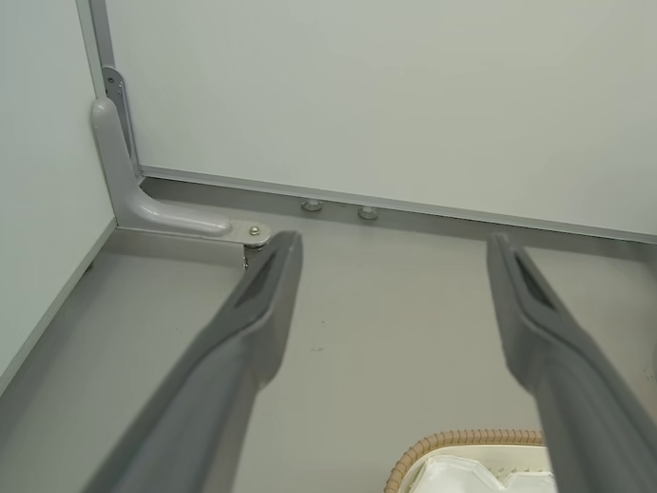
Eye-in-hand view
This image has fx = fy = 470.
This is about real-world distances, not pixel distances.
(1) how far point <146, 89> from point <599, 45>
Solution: Approximately 60.3 cm
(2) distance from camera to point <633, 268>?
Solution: Approximately 78.1 cm
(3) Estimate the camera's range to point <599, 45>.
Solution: Approximately 55.5 cm
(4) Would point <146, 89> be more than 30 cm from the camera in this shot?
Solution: Yep
